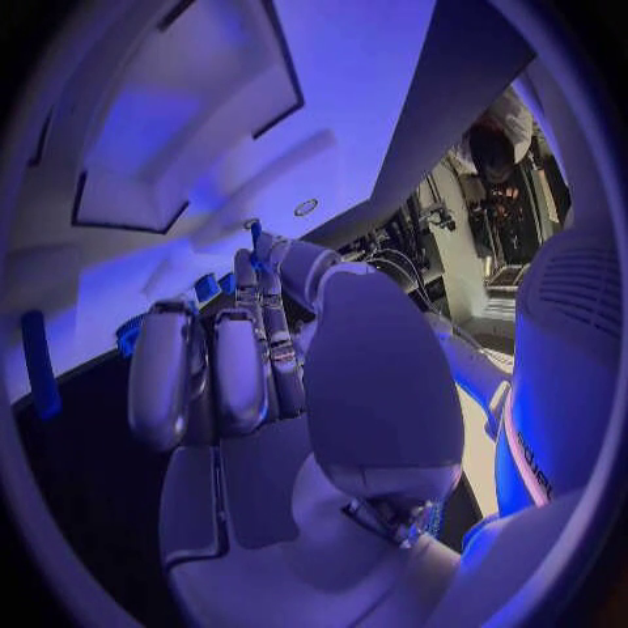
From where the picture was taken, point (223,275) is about 19.5 cm away.
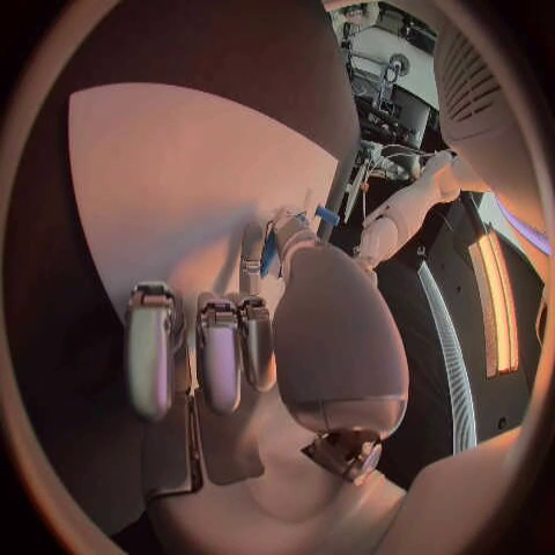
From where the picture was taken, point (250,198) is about 11.4 cm away.
